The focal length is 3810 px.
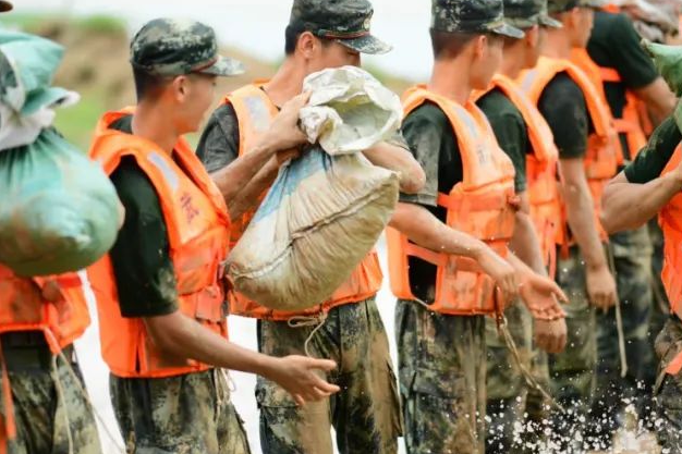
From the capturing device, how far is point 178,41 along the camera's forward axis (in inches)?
463

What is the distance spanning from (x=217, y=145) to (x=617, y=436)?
6.36 metres

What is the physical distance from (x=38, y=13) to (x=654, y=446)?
29620mm

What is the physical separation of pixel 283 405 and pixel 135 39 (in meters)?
2.05

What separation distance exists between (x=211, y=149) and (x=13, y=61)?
296 centimetres

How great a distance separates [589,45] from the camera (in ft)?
64.4

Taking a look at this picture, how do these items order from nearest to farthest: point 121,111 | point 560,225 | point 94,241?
1. point 94,241
2. point 121,111
3. point 560,225

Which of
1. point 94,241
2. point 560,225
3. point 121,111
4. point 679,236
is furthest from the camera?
point 560,225

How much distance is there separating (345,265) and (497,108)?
348 centimetres

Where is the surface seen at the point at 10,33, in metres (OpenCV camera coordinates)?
(-0.96, -0.56, 11.08)

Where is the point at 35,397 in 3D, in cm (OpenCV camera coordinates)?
(-90, 50, 1115)

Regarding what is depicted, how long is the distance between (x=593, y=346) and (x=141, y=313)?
23.2ft

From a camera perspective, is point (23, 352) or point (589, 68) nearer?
point (23, 352)

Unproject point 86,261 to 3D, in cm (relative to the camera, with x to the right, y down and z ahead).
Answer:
(-70, 10, 1045)

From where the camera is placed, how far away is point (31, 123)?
10.4m

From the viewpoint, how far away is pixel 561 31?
18408 mm

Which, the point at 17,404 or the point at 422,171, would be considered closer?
the point at 17,404

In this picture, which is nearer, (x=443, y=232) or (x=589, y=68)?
(x=443, y=232)

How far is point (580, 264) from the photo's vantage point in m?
18.3

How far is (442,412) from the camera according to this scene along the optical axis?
48.8ft

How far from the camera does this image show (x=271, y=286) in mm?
12318

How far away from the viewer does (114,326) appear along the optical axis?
38.9 feet

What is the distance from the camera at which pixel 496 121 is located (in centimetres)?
1577
